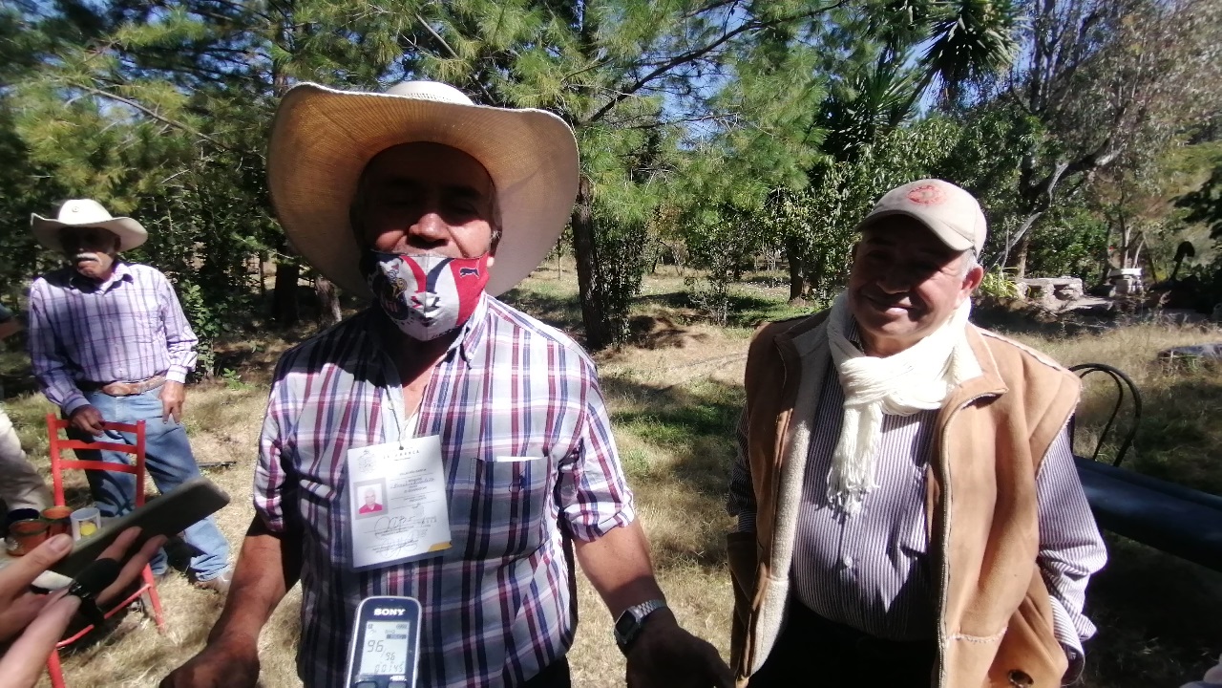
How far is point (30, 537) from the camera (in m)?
1.449
